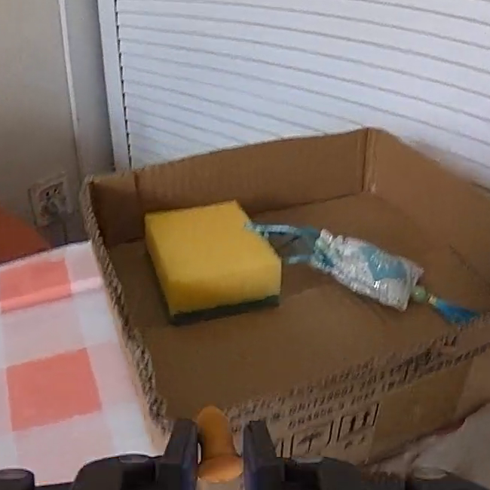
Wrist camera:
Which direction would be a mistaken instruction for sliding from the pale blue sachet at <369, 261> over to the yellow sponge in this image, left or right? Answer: right
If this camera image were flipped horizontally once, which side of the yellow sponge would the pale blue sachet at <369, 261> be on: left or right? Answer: left
